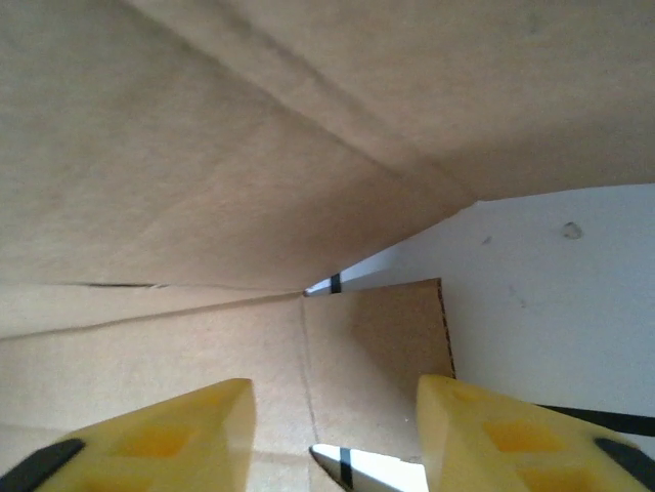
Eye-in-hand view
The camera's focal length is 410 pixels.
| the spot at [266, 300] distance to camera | 136 mm |
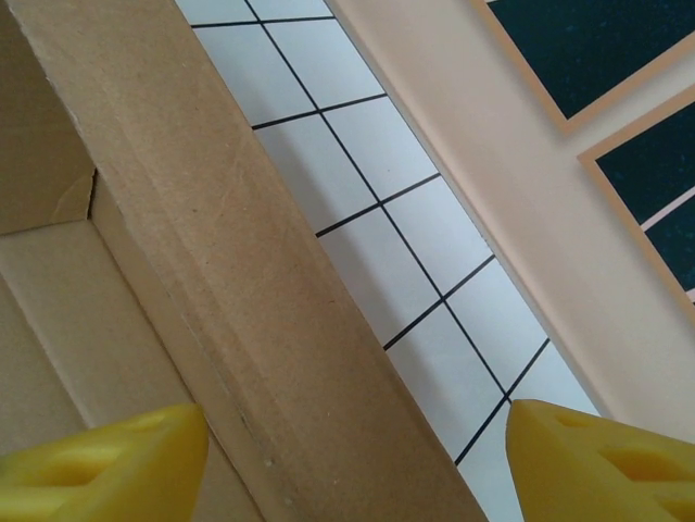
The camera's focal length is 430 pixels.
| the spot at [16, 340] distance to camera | 207 mm |
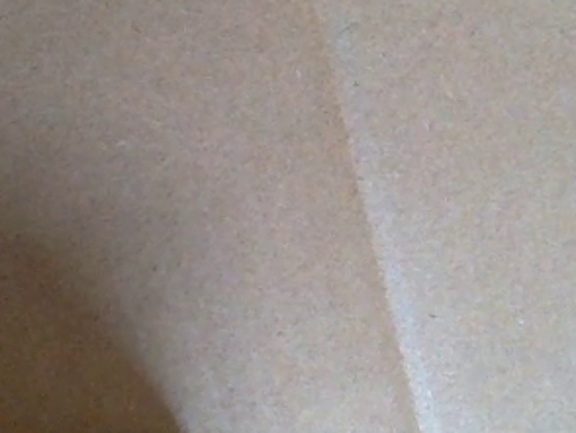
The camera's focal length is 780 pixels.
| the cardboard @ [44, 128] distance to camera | 79 mm |
